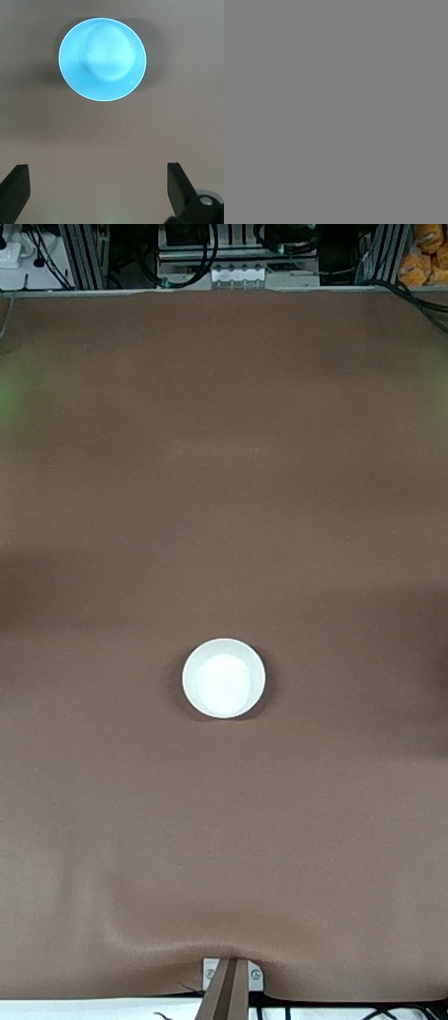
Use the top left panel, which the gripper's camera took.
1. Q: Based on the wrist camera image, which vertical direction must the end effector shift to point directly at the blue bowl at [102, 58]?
up
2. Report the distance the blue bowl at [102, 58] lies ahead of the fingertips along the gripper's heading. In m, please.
0.211 metres
